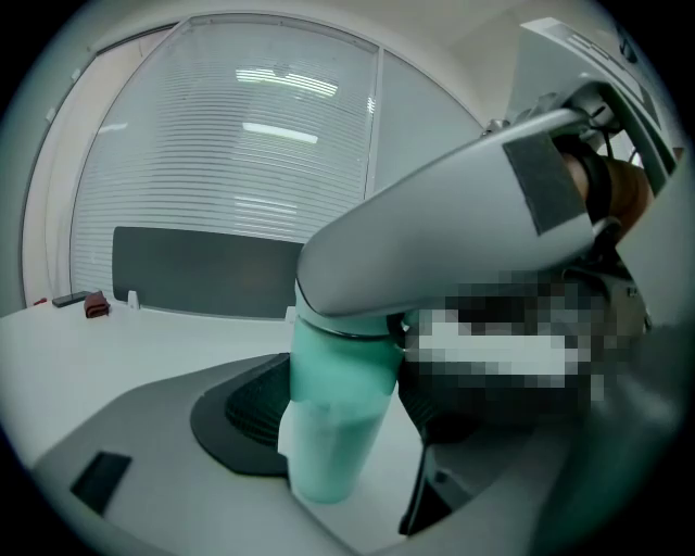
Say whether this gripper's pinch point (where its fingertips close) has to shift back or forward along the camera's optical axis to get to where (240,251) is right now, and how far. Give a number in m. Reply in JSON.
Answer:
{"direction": "forward", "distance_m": 0.307}

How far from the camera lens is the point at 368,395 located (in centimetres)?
6.7

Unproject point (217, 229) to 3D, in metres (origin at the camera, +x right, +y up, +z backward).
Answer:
(-0.396, 0.143, -0.419)

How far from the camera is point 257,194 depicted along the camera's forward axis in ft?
1.486

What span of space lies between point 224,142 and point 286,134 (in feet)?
0.703

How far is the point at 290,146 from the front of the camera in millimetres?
463

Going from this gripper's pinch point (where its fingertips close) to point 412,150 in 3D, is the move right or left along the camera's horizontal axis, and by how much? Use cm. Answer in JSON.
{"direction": "right", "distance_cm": 30.5}

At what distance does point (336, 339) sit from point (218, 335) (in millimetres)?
431

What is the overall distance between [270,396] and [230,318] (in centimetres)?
49.0

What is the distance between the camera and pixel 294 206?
1.649 ft

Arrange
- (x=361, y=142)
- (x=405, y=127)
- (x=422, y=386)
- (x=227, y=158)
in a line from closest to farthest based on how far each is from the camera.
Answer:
(x=422, y=386) < (x=227, y=158) < (x=361, y=142) < (x=405, y=127)

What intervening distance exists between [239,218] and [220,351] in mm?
381

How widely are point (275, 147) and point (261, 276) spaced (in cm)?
43.9

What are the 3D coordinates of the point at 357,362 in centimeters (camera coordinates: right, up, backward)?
(0.5, -3.5, -6.3)

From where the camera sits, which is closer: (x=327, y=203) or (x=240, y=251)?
(x=240, y=251)

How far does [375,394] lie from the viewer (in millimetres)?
68

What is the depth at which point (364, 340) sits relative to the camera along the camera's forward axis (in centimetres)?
6.2

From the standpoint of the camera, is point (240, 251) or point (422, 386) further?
point (240, 251)

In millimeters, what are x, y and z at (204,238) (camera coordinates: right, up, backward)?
(-399, 106, -371)

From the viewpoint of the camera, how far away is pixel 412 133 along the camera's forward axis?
0.632 metres

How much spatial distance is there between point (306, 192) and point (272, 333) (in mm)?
453

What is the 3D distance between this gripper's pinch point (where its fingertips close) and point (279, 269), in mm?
421

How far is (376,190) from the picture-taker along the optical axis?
1.960 feet

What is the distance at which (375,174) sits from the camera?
58.8 centimetres

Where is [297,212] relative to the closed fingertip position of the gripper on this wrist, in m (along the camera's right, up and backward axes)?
(-0.172, 0.264, -0.398)

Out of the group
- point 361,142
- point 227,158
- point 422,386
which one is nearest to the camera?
point 422,386

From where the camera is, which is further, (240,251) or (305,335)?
(240,251)
